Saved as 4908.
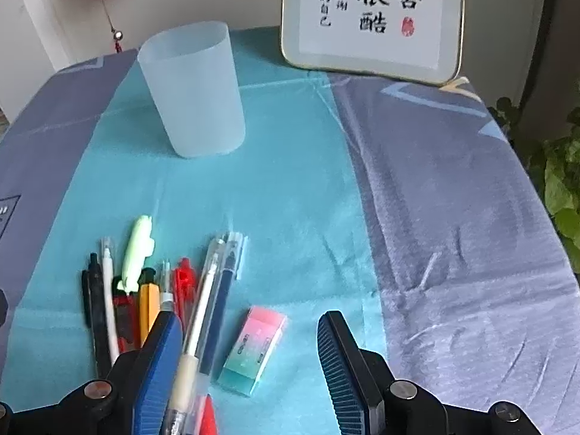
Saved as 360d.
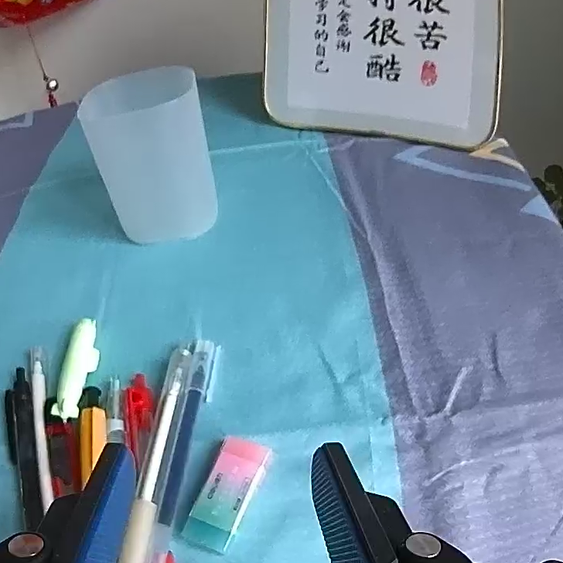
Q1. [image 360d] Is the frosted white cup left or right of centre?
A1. Left.

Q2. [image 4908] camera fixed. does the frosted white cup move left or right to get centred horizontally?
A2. Right.

